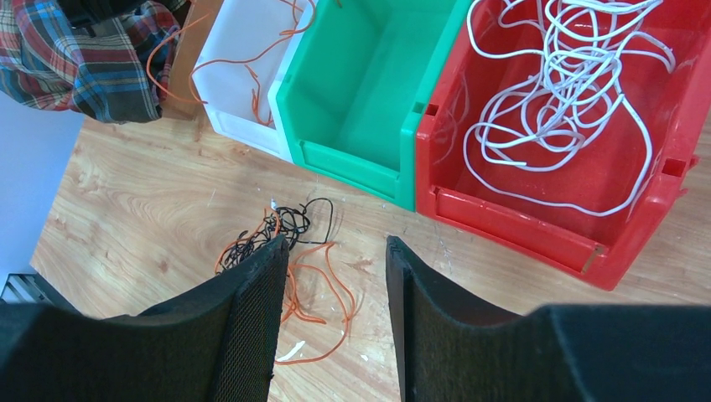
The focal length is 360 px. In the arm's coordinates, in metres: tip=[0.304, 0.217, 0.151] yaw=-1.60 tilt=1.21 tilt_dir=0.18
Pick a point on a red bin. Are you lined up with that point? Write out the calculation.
Red bin: at (591, 246)
Spot straight below the gripper: (434, 272)
Gap right in the image ≈ 0.097 m
Gap up in the image ≈ 0.006 m
Image right, in the arm's axes = (cos(yaw), sin(yaw)) = (cos(-1.60), sin(-1.60)) = (-0.029, -1.000)
Image up, in the arm's axes = (-sin(yaw), cos(yaw)) = (1.000, -0.029)
Move = gap right * image right + gap up * image up = 0.097 * (-0.029, -1.000) + 0.006 * (1.000, -0.029) = (0.003, -0.097) m
New position = tip + move = (0.304, 0.217) + (0.003, -0.097) = (0.307, 0.120) m
Length of the move = sqrt(0.003^2 + (-0.097)^2) = 0.097 m
Lined up (within 0.02 m)? 0.097 >= 0.02, so no
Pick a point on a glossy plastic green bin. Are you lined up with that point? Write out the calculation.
Glossy plastic green bin: at (361, 77)
Spot straight below the gripper: (434, 272)
Gap right in the image ≈ -0.052 m
Gap up in the image ≈ 0.178 m
Image right, in the arm's axes = (cos(yaw), sin(yaw)) = (cos(-1.60), sin(-1.60)) = (-0.029, -1.000)
Image up, in the arm's axes = (-sin(yaw), cos(yaw)) = (1.000, -0.029)
Move = gap right * image right + gap up * image up = -0.052 * (-0.029, -1.000) + 0.178 * (1.000, -0.029) = (0.180, 0.047) m
New position = tip + move = (0.304, 0.217) + (0.180, 0.047) = (0.484, 0.264) m
Length of the move = sqrt(0.180^2 + 0.047^2) = 0.186 m
Lined up (within 0.02 m)? 0.186 >= 0.02, so no
